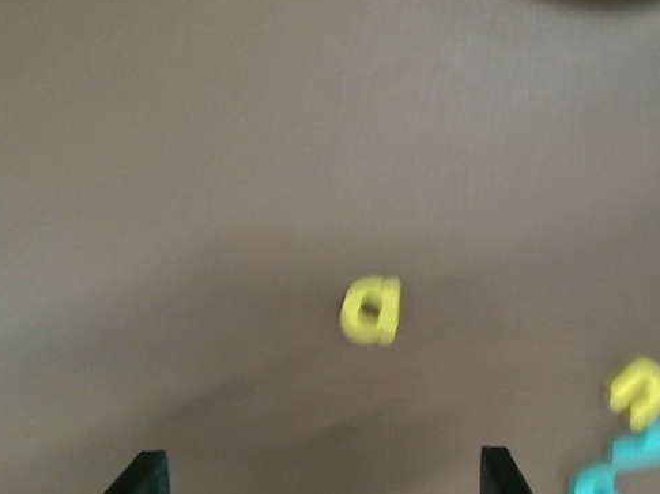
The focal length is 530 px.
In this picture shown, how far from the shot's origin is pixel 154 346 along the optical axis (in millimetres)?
244

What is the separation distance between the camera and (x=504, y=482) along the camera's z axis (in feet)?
0.41

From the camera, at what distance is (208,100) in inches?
9.14

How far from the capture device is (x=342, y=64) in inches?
9.01

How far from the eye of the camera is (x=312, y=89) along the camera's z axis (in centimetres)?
23.0

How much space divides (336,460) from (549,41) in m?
0.21

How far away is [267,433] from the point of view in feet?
0.81

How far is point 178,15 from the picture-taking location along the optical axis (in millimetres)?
229

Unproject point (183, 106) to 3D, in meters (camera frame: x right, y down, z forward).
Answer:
(-0.063, -0.061, 0.233)

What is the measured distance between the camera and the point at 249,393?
0.805ft

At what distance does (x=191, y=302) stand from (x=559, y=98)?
0.616ft

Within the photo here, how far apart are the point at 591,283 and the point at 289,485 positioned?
0.559 feet

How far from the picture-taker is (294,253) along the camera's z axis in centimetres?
23.8

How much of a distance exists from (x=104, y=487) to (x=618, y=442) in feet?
0.81

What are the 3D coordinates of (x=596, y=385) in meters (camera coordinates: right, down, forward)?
(0.126, 0.066, 0.240)

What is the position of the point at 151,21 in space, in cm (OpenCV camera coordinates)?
(-7.5, -9.6, 22.9)

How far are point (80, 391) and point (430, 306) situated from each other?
0.545 ft

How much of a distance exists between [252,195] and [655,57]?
187 mm
